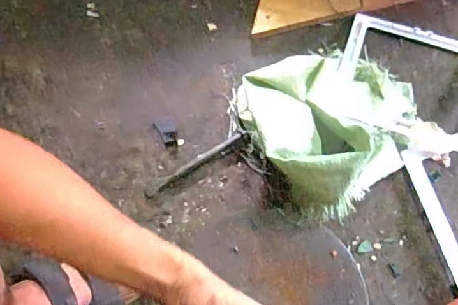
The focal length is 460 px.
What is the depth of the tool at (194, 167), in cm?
68.4
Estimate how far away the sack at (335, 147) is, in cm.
64.1
